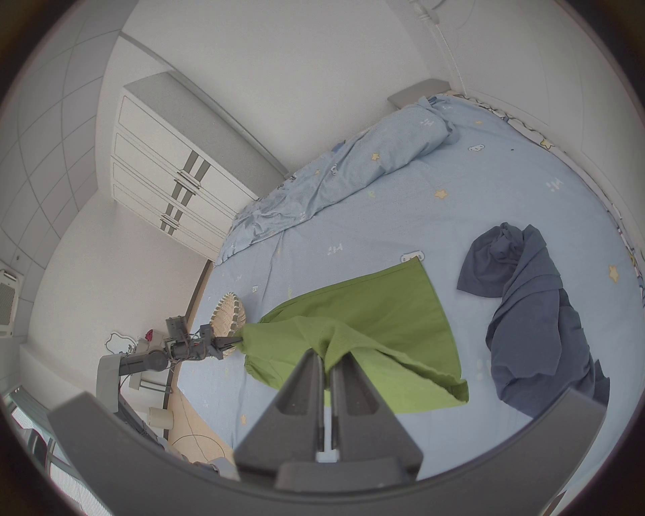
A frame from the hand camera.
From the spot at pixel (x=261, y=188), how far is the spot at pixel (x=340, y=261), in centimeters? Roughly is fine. 123
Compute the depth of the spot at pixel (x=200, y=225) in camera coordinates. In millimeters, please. 1698
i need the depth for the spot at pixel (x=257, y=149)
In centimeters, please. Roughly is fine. 144
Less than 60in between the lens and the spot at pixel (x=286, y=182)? Yes.
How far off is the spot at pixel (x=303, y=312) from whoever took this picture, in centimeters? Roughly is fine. 46
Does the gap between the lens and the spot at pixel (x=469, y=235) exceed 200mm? Yes.
